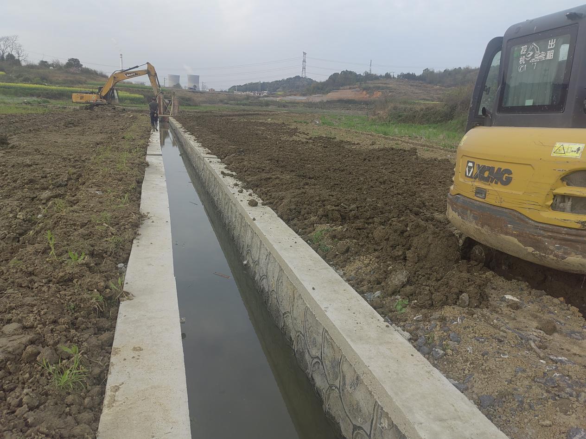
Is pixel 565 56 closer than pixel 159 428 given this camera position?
No

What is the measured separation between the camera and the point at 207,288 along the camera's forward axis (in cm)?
537

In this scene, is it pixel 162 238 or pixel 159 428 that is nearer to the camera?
pixel 159 428

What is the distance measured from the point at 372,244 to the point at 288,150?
8040 millimetres

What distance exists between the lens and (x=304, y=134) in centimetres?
1761

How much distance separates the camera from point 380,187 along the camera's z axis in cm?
744

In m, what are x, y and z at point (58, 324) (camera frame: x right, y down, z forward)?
(-1.81, 0.81, 3.00)

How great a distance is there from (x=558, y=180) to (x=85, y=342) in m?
3.69

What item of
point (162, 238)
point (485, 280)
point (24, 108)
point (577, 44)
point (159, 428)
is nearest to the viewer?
point (159, 428)

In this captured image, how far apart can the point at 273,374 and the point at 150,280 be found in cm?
158

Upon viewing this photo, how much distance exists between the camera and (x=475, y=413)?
2258 millimetres

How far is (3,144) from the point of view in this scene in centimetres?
1133

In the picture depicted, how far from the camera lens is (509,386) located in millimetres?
2570

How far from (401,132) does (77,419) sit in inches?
778

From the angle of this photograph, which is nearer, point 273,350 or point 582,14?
point 582,14

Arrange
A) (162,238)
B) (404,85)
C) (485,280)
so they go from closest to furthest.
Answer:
(485,280)
(162,238)
(404,85)

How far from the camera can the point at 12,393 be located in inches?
91.6

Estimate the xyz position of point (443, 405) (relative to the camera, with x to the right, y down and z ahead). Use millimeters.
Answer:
(891, 1106, 2305)

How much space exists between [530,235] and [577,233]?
1.01 feet

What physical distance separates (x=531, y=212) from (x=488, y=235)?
458 mm

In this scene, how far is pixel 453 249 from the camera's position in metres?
4.23

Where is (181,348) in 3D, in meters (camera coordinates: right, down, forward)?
(-0.88, 1.02, 3.07)

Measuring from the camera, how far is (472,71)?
63781 millimetres
